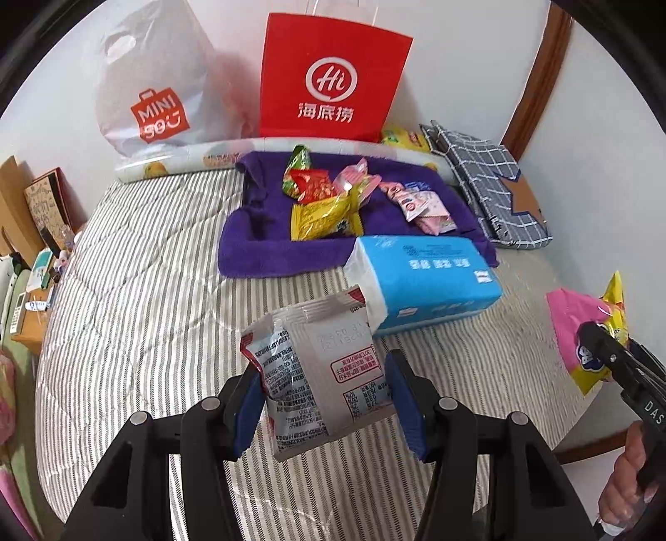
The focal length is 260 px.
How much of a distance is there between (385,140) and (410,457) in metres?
0.515

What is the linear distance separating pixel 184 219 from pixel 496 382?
1.428 feet

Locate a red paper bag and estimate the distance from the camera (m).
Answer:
(329, 79), 0.310 m

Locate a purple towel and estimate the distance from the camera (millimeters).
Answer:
(258,246), 236 millimeters

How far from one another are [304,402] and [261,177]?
32.9cm

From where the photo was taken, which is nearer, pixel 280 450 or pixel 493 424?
pixel 493 424

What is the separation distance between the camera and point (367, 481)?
16.6 cm

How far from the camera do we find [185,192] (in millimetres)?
323

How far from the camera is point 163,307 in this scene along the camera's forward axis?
22.1cm

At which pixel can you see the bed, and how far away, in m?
(137, 291), 0.223 m

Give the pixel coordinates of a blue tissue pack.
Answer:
[429, 279]

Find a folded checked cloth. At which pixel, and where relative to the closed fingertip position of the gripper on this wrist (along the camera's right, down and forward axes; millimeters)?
(491,187), offset (344, -249, 298)

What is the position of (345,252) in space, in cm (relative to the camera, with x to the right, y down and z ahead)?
(1.8, -3.8, 26.4)

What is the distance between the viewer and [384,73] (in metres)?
0.301

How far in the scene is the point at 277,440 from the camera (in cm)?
9.5

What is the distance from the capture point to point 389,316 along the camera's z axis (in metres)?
0.200

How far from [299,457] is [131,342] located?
0.626 feet

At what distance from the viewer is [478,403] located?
219 millimetres

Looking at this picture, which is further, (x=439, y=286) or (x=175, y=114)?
(x=175, y=114)

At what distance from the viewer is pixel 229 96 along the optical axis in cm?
31.4

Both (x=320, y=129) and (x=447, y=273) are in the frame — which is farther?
(x=320, y=129)

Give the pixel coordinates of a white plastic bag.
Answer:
(154,92)

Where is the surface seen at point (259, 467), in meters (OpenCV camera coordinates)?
(-0.054, 0.139, 0.161)
